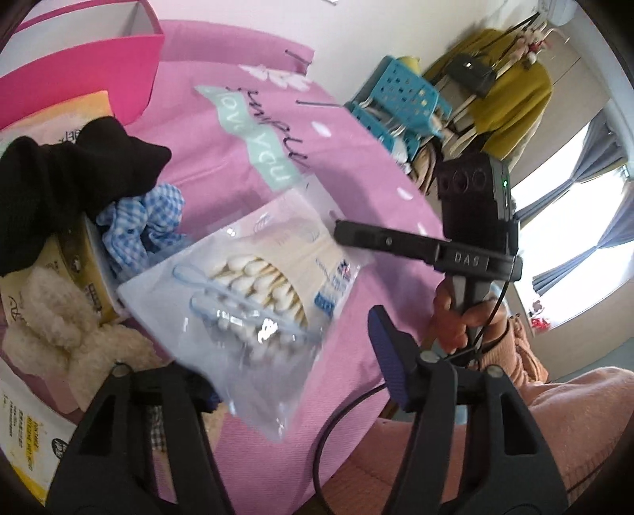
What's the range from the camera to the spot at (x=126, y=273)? 10.2 cm
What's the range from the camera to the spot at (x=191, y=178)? 18.1 cm
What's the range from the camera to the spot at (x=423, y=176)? 107.1 cm
